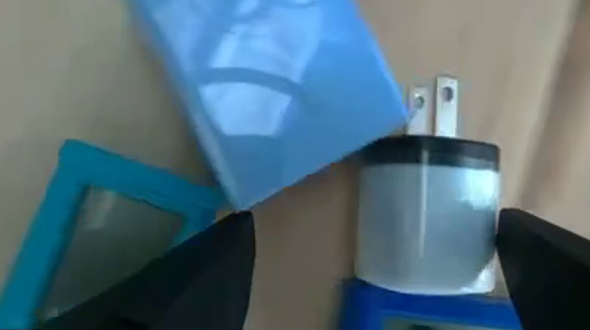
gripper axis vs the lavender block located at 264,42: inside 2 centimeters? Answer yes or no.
no
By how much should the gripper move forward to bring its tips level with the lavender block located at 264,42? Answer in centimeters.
0.8 centimeters.
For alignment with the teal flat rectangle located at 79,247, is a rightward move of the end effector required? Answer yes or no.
no
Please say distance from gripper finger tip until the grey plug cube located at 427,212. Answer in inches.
Estimated at 0.4 inches.
